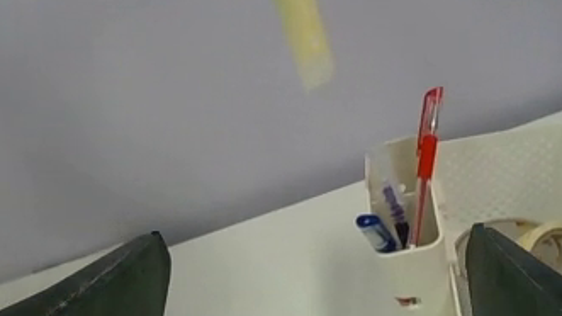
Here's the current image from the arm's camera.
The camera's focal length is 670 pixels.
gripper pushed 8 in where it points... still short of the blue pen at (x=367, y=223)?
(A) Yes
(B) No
B
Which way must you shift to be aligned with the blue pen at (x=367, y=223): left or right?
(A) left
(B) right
B
